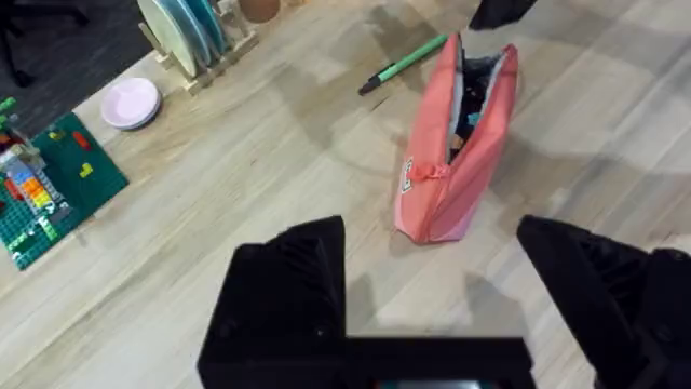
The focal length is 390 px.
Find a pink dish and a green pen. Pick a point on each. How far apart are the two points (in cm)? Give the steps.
Pink dish: pixel (131, 104), depth: about 54.0 cm
Green pen: pixel (396, 66), depth: about 51.2 cm
Difference across the image: about 36.4 cm
Depth difference = 54.0 - 51.2 = 2.8 cm
Total distance = sqrt(difference across the image^2 + depth difference^2) = sqrt(36.4^2 + 2.8^2) = 36.5 cm
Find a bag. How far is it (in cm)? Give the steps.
Position in the image: (481, 117)
Opposite edges: (413, 128), (499, 154)
Size in pixels = sqrt((499 - 413)^2 + (154 - 128)^2) = 90 px
Physical size: about 9.1 cm
Distance = focal length * physical size / size in pixels = 390 * 9.1 / 90 = 39.4 cm
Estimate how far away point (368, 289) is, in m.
0.421
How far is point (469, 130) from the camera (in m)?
0.436
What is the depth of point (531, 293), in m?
0.401
